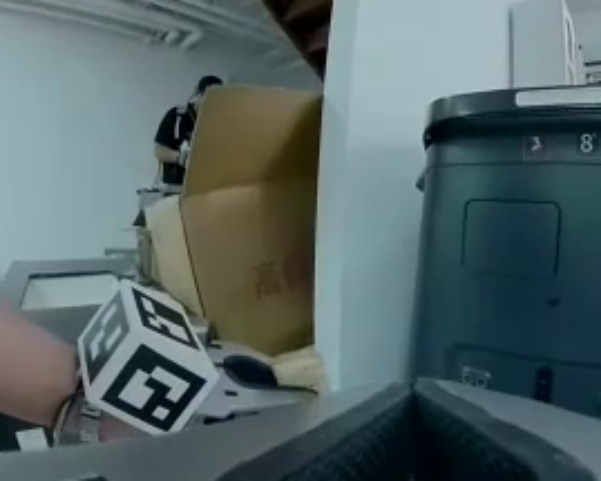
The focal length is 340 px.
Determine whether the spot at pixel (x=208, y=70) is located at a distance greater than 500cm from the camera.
No
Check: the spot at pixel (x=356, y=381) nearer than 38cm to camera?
No
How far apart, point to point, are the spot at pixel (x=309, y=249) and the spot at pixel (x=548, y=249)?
They're about 64.3cm apart.
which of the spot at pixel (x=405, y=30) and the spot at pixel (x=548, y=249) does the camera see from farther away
The spot at pixel (x=405, y=30), I'd say.
